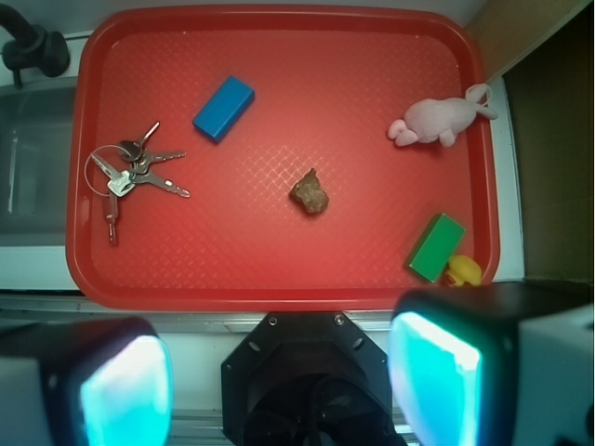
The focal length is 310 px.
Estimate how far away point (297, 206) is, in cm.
30.0
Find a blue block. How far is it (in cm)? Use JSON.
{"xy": [223, 109], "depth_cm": 29.3}
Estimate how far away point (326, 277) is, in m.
0.295
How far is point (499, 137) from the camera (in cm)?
31.8
